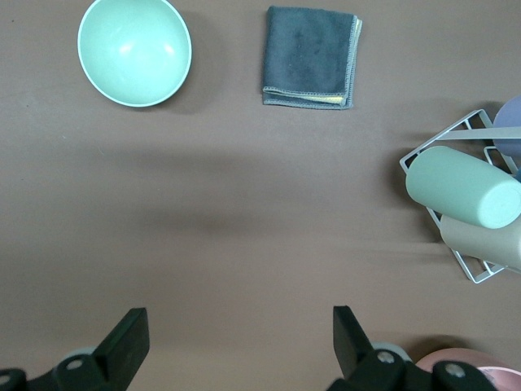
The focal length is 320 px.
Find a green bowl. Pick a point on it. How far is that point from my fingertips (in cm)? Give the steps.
Where the fingertips would meet: at (241, 311), depth ≈ 16.4 cm
Green bowl: at (134, 44), depth ≈ 41.2 cm
Forward = object depth - fingertip depth = 41.2 - 16.4 = 24.8 cm
Right of the fingertips ≈ -15.8 cm
Down from the fingertips ≈ -26.0 cm
Total distance = sqrt(forward^2 + right^2 + down^2) = sqrt(24.8^2 + (-15.8)^2 + (-26.0)^2) = 39.3 cm
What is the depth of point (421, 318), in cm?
50.0
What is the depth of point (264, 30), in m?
0.423
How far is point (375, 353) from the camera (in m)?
0.109
